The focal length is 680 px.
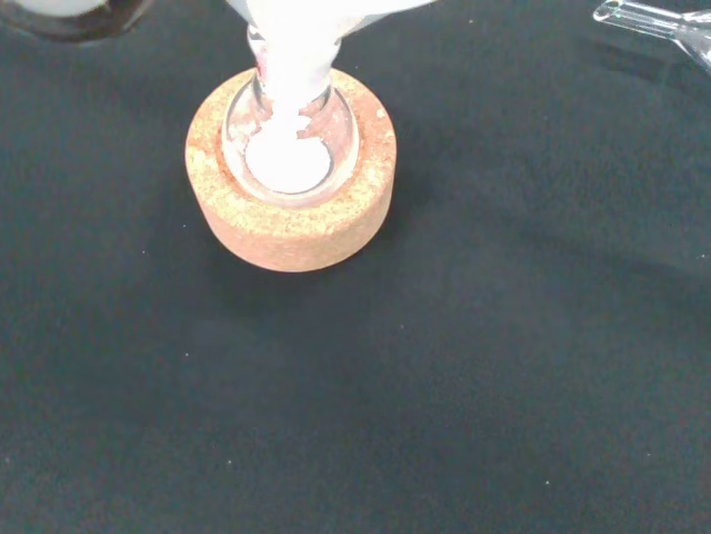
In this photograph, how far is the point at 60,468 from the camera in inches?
9.29

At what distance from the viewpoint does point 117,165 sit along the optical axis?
284 mm

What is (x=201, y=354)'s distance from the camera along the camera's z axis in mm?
253

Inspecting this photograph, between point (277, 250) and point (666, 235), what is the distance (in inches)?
6.15

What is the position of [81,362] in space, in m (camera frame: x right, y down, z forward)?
(-0.101, 0.035, 0.251)

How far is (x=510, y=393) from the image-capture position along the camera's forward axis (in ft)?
0.818

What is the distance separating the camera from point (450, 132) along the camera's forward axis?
0.294 meters

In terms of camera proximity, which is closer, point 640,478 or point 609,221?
point 640,478

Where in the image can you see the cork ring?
[291, 217]

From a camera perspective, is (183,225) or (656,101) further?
(656,101)

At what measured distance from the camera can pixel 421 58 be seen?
0.309 m

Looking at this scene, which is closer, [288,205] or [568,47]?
[288,205]

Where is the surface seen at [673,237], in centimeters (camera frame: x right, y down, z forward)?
(12.7, -1.2, 27.6)

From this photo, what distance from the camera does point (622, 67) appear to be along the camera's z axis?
30.9cm

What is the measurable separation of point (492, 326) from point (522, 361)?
0.055ft

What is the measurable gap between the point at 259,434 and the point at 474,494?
0.078m

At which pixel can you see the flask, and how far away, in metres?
(291, 144), 0.238 metres

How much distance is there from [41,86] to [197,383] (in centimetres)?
15.3

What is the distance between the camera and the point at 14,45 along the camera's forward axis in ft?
1.006
